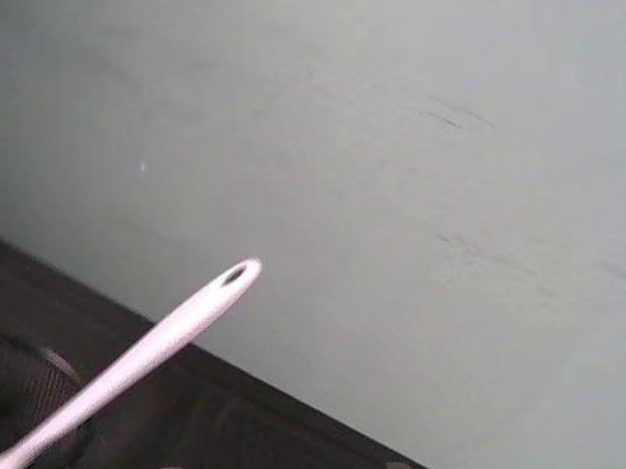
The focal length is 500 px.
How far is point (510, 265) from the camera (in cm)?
66.2
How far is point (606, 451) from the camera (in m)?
0.710
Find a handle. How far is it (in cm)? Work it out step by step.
Location: (189, 320)
Edges: (15, 464), (259, 261)
Apparent size = sqrt((259 - 15)**2 + (464 - 261)**2) = 317 px
Physical size ~ 12.9 cm
Distance from the camera = focal length * physical size / apparent size = 500 * 12.9 / 317 = 20.3 cm
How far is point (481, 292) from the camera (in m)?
0.684
